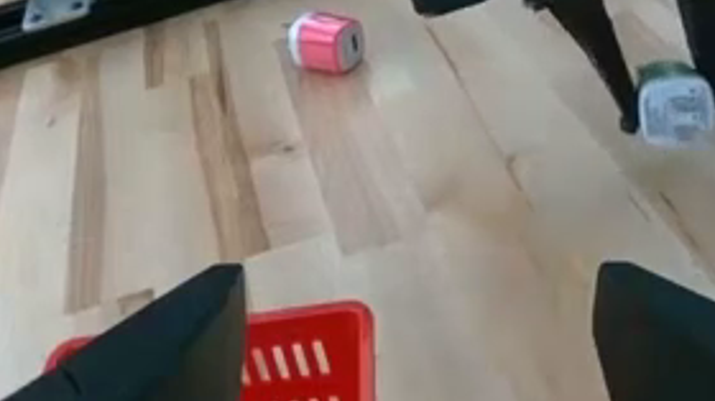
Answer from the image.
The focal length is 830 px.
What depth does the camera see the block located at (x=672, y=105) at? 33.5 cm
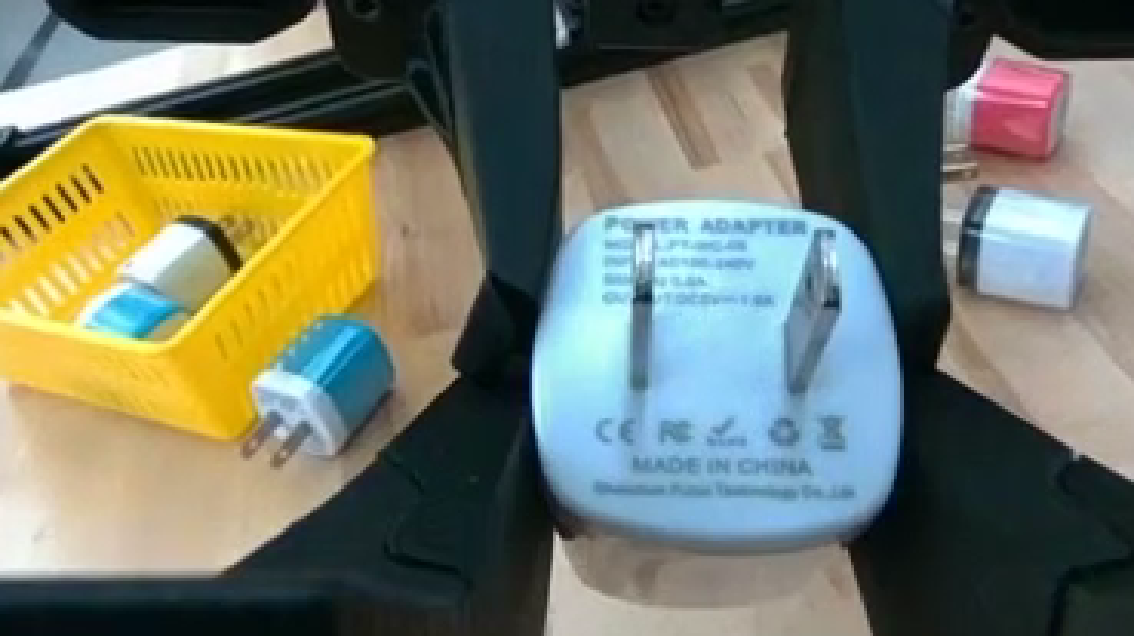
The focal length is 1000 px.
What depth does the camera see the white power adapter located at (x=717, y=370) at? 7.9 cm
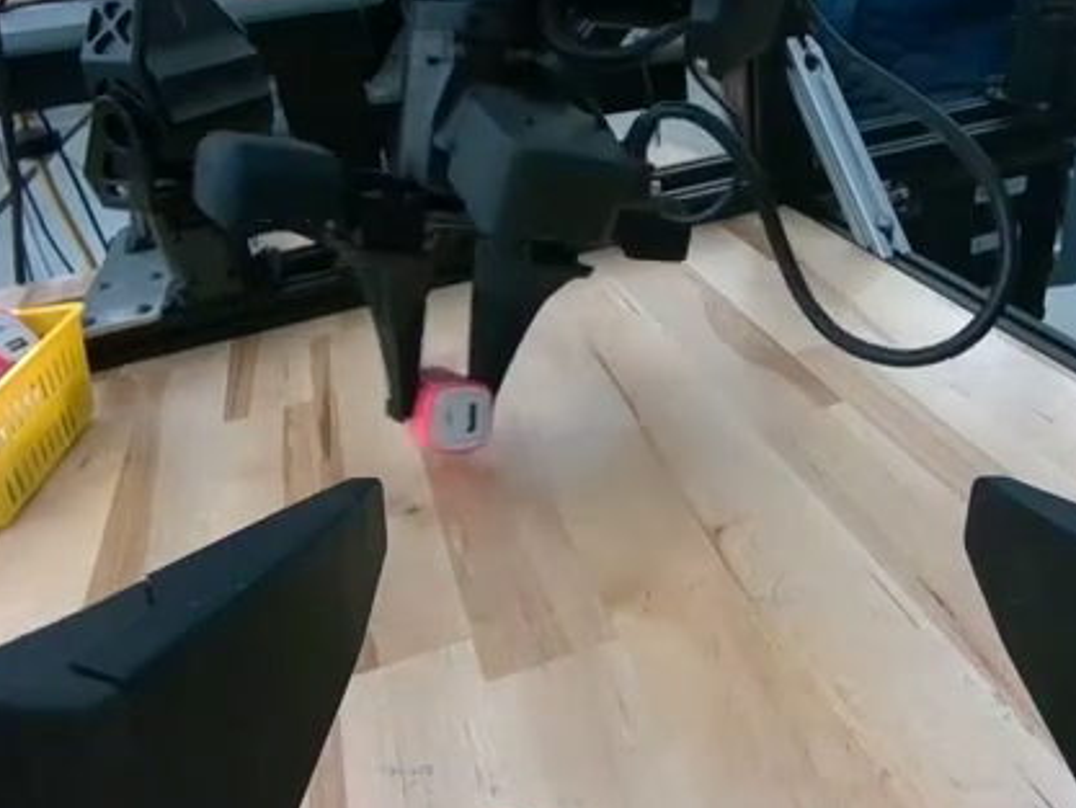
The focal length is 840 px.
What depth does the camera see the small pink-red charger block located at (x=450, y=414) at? 33.5 cm
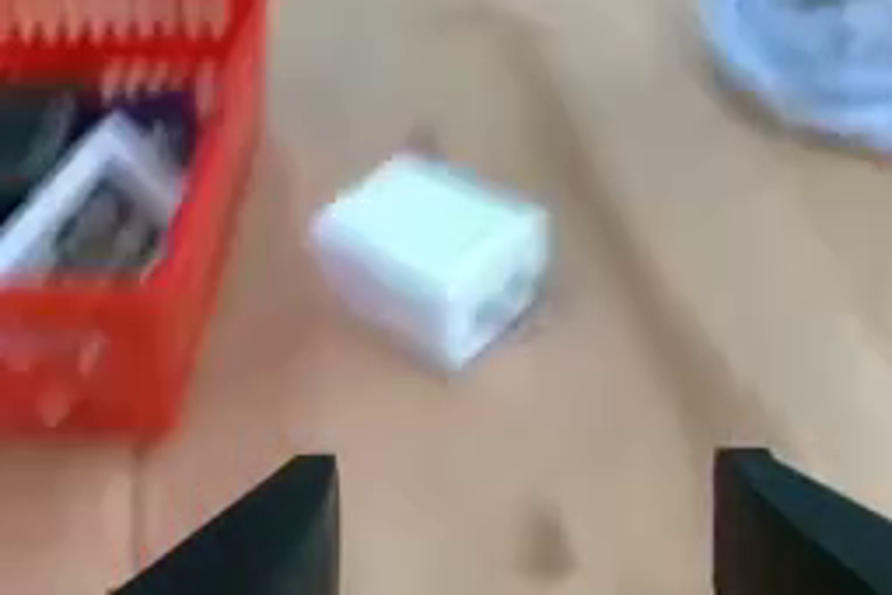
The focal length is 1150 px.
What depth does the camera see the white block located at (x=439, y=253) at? 26.2 cm
